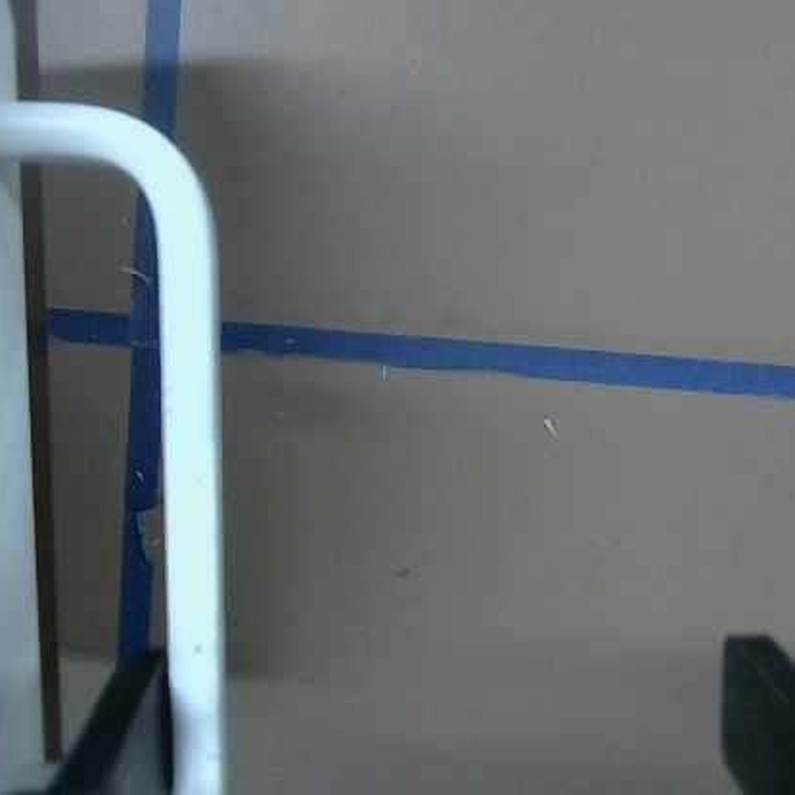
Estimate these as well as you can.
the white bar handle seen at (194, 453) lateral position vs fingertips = 39 millimetres to the left.
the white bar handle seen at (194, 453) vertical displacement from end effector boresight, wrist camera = 45 millimetres up.
